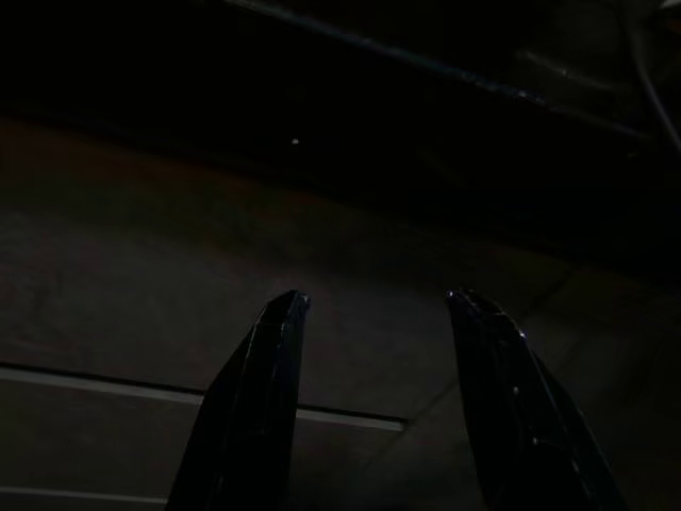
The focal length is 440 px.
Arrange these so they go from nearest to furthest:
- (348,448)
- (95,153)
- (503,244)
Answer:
1. (95,153)
2. (503,244)
3. (348,448)

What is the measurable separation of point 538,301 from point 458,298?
0.476ft

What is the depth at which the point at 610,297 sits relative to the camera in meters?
0.224

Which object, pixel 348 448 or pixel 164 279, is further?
pixel 348 448

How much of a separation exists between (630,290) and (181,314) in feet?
0.761

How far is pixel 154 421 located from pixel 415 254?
21.0cm

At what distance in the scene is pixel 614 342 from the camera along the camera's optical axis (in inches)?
9.78

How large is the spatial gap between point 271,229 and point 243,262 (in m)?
0.025

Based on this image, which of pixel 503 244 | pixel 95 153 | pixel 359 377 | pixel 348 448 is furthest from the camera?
pixel 348 448

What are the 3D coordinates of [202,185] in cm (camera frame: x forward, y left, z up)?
(17.3, 5.7, 2.6)

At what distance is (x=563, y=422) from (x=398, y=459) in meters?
0.306

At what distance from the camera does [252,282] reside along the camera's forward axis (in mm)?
211

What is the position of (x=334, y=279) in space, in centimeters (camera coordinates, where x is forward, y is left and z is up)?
(21.0, 0.5, -1.4)

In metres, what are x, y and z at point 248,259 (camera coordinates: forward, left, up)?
(0.201, 0.045, -0.004)

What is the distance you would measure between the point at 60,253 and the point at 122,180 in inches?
2.27

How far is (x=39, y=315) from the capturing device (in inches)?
8.76

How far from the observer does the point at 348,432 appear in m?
0.308

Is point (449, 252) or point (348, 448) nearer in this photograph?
point (449, 252)

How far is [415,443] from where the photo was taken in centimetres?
32.3

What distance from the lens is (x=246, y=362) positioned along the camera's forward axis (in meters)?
0.079

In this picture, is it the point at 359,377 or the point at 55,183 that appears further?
the point at 359,377

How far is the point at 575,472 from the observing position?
0.201ft

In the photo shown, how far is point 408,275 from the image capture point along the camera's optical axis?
209mm
